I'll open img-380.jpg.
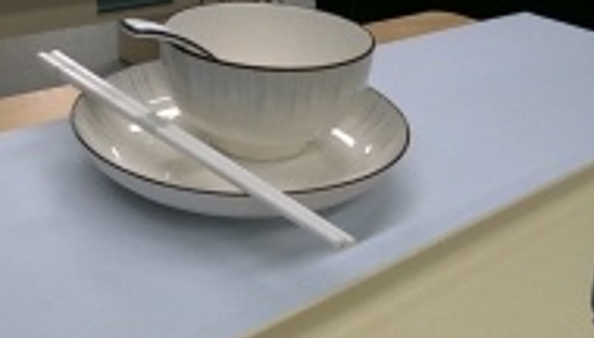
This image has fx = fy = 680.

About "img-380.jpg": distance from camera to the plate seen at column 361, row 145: 38.7 centimeters
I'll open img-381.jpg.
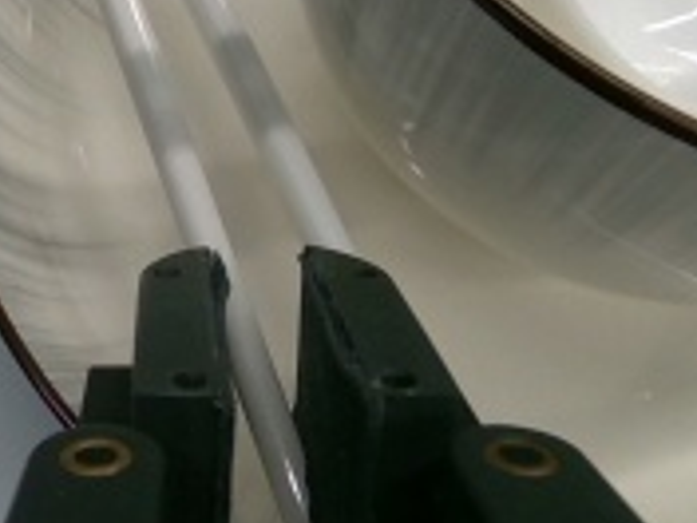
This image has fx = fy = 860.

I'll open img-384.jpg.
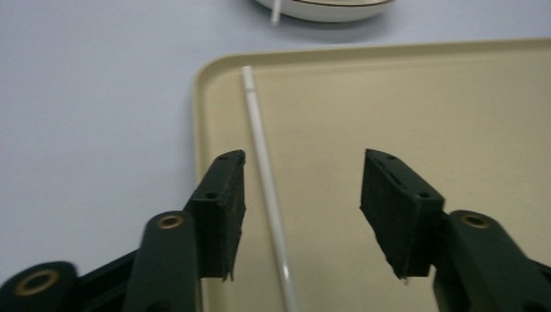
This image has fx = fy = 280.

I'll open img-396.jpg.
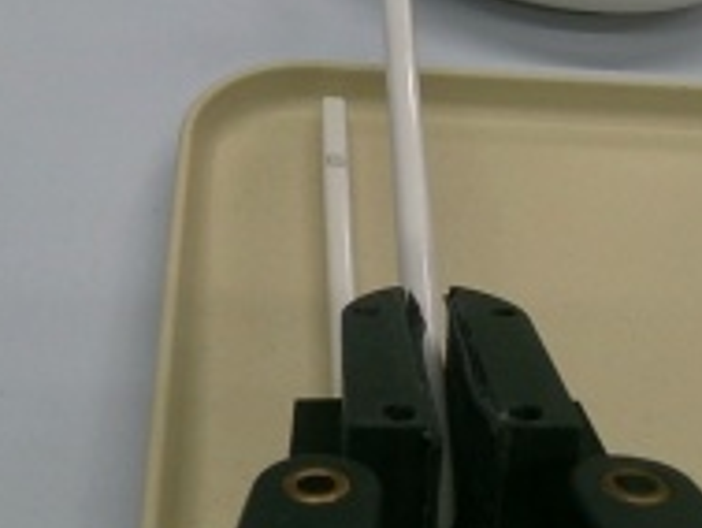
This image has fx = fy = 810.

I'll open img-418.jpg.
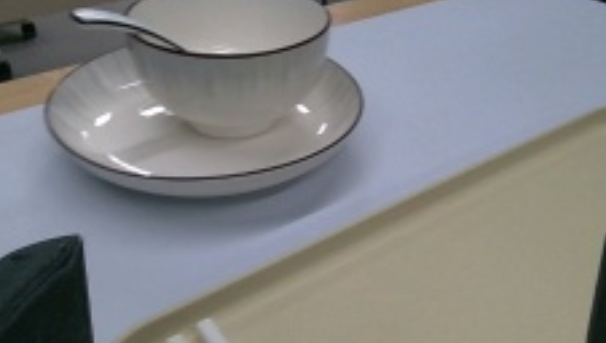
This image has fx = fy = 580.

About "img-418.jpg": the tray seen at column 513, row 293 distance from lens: 25.7 centimeters
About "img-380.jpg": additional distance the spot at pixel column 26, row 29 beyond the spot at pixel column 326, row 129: 105.9 centimeters
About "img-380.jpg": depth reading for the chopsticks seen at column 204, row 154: 30.6 centimeters
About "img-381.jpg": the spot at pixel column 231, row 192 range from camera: 14.6 centimeters
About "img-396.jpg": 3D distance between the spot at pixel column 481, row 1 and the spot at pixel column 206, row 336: 19.0 centimeters
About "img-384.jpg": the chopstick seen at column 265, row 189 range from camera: 15.5 centimeters
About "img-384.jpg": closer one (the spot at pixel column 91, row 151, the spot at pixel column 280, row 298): the spot at pixel column 280, row 298
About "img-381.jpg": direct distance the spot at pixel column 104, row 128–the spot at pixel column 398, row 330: 8.0 centimeters
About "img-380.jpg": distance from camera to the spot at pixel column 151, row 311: 26.5 centimeters
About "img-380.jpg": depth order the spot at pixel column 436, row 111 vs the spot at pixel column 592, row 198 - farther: the spot at pixel column 436, row 111
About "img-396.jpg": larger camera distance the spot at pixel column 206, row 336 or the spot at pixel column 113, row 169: the spot at pixel column 113, row 169
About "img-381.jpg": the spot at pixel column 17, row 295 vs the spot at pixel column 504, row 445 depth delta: 3.5 centimeters
